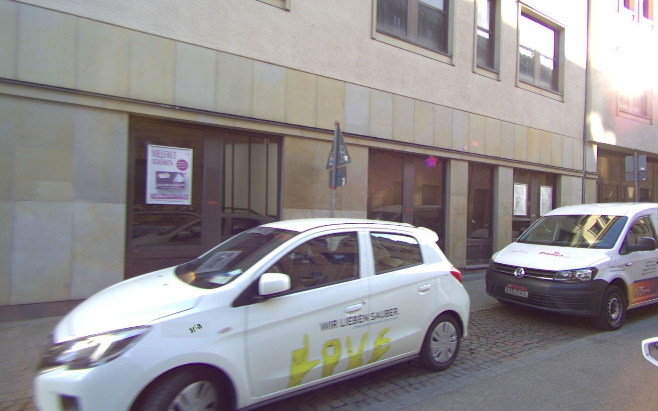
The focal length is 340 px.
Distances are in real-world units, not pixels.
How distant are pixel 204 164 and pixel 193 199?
0.57m

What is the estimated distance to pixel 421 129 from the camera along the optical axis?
7.67 meters

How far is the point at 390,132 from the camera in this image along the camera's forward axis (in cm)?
722

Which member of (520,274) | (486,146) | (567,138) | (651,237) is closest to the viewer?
(520,274)

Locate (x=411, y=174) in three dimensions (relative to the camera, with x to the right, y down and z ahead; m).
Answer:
(1.82, -0.73, 7.72)

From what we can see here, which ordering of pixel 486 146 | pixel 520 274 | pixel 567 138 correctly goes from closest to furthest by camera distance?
pixel 520 274 < pixel 486 146 < pixel 567 138

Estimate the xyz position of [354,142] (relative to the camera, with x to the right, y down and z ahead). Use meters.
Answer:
(0.46, -1.27, 6.79)

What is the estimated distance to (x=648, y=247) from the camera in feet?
17.5

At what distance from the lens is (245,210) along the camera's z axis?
5911 mm

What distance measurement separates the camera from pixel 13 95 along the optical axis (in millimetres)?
4288

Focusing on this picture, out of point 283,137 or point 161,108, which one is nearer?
point 161,108

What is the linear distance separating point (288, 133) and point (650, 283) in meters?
6.34

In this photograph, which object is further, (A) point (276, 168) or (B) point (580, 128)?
(B) point (580, 128)

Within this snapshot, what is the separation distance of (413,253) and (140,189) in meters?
4.16

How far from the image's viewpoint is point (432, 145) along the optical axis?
7850 mm

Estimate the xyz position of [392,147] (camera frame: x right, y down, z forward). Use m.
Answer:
(1.30, -1.25, 7.21)

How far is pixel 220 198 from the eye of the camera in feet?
18.7

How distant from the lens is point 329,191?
6148mm

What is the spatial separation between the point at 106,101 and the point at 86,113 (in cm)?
29

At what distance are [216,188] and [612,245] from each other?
612 centimetres

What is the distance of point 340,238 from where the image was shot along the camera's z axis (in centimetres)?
308

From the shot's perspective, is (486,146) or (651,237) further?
(486,146)

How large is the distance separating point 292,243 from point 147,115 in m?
3.84
